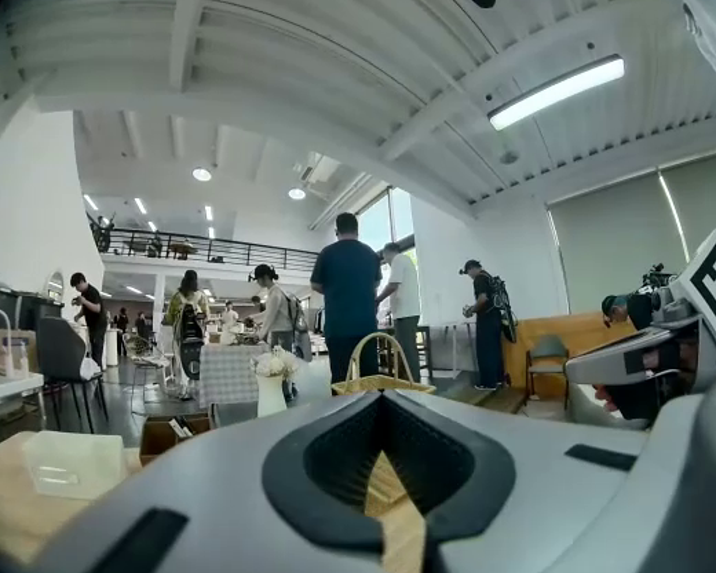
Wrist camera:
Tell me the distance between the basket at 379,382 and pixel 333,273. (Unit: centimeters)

~104 centimeters

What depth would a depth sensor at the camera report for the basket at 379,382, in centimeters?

~54 centimeters

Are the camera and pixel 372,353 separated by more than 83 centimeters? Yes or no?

Yes

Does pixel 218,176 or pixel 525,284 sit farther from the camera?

Pixel 218,176

